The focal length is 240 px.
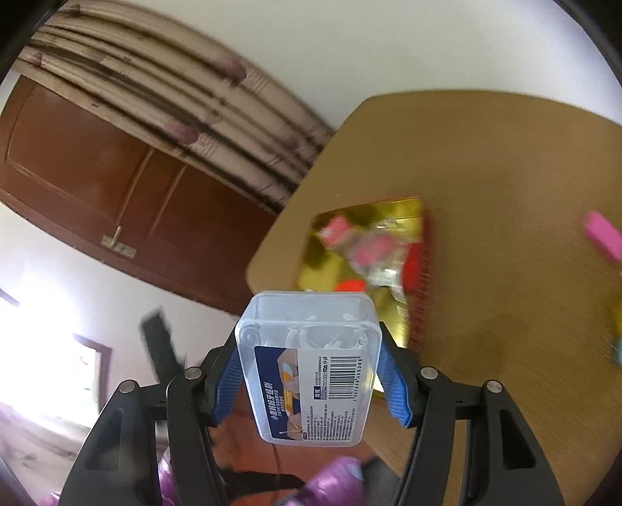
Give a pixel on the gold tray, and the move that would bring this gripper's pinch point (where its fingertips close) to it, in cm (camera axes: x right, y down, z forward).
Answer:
(319, 269), offset (1.6, -3.0, 24.5)

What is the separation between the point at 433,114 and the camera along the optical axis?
34.7 centimetres

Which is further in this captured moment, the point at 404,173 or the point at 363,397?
the point at 404,173

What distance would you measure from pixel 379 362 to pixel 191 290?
116.9 centimetres

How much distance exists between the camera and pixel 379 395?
0.242 metres

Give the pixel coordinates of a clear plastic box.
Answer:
(311,370)

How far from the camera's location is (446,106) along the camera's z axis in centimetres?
33.0

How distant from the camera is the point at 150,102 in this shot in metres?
0.558

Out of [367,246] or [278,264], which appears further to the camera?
[278,264]

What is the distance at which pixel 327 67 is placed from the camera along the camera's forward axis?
1.653ft

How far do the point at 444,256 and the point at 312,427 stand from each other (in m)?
0.242

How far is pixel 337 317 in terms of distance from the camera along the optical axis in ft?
0.316

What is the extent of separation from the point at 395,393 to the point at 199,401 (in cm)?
7.0

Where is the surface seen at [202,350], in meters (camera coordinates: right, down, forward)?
(-0.622, 0.499, 1.241)

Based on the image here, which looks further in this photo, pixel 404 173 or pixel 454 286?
pixel 404 173

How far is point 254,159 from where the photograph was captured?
839 mm

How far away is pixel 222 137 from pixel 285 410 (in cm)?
88.8

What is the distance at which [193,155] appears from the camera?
0.742m

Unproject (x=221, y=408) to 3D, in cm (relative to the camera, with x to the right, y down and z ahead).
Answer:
(-3.0, 5.0, 6.8)
